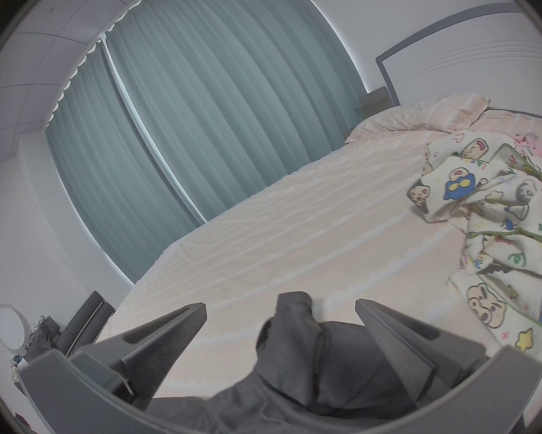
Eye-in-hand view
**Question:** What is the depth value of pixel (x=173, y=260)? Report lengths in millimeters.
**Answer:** 738 mm

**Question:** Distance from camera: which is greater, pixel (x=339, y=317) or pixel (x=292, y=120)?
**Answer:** pixel (x=292, y=120)

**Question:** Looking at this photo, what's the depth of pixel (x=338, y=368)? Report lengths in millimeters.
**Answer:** 101 mm

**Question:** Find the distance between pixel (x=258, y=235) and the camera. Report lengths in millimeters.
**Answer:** 467 mm

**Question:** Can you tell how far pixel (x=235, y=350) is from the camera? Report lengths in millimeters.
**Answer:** 184 mm

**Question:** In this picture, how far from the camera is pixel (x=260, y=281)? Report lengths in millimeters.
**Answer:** 291 mm

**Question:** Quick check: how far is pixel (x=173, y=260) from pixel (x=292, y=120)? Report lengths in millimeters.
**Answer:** 1234 mm

